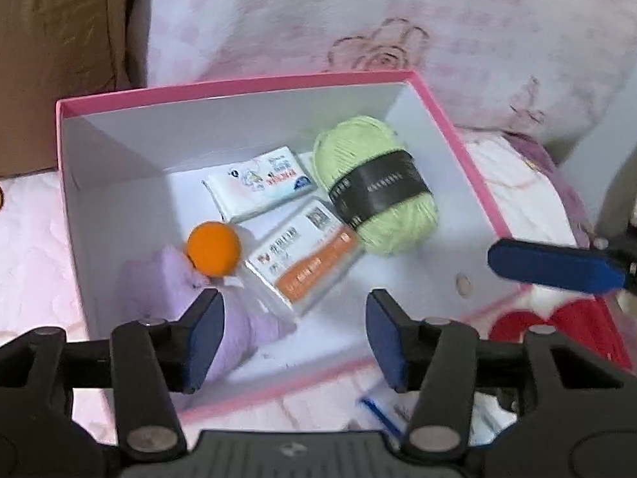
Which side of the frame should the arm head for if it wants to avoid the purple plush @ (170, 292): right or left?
right
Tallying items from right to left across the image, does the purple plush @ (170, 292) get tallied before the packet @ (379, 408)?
no
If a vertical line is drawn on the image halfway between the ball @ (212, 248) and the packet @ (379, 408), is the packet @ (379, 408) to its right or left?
right
